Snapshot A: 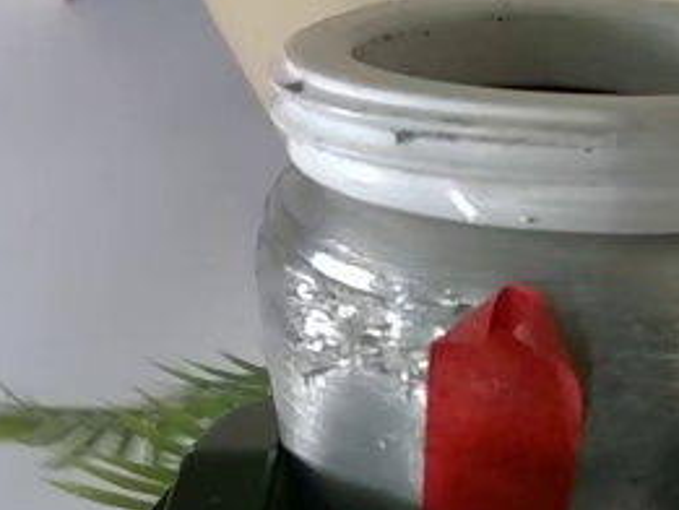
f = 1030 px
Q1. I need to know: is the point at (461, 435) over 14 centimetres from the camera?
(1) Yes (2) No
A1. 2

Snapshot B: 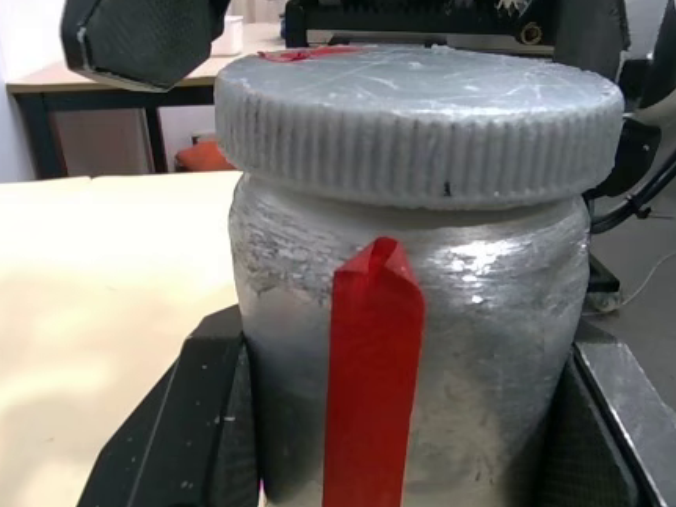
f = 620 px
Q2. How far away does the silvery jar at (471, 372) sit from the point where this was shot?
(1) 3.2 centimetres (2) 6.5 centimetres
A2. 2

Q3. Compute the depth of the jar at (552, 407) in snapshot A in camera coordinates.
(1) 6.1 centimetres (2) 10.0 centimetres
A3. 1

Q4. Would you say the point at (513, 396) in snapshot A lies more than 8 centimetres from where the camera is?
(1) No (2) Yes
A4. 1

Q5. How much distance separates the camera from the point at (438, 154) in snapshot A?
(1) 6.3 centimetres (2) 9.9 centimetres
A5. 1

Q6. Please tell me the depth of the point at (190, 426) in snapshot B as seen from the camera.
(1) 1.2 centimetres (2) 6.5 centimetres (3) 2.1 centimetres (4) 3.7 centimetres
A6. 2

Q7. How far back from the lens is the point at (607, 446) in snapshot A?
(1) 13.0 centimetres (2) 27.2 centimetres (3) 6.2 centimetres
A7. 3

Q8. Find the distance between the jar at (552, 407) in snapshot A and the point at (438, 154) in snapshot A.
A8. 1.7 centimetres.

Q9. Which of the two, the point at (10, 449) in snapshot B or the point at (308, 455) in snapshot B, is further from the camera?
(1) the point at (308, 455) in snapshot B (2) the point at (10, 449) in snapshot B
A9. 2

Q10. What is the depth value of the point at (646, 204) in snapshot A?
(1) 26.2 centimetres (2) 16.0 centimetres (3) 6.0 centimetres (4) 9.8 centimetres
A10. 3

